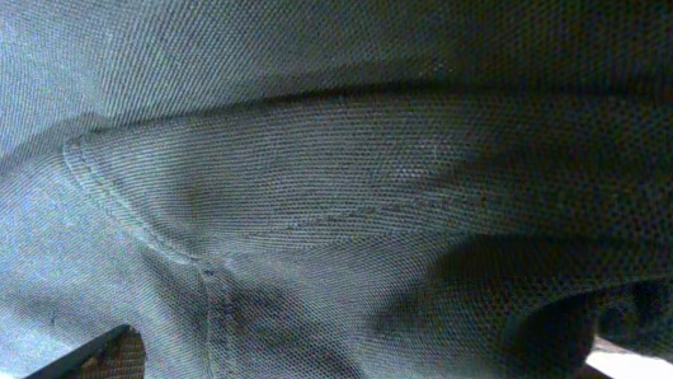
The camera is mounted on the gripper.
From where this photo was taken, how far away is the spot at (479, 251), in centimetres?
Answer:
about 7.7 cm
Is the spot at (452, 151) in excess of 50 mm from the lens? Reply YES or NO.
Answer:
YES
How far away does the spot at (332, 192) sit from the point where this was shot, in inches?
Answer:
about 3.2 in
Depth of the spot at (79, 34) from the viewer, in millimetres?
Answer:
about 91 mm
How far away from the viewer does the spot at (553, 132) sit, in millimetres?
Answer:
about 69 mm
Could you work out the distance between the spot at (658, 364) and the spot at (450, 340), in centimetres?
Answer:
about 4.6 cm
